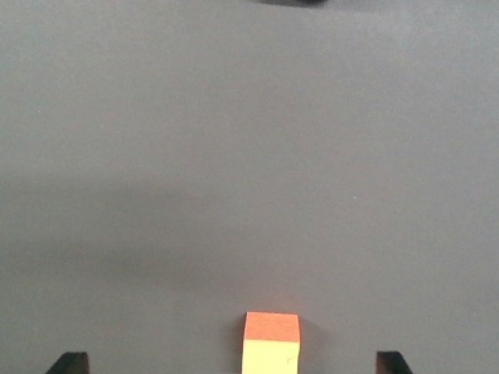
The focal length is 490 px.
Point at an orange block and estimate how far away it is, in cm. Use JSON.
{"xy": [270, 333], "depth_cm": 52.8}
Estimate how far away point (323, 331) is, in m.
0.569
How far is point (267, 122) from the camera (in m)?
0.510
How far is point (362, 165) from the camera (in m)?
0.517
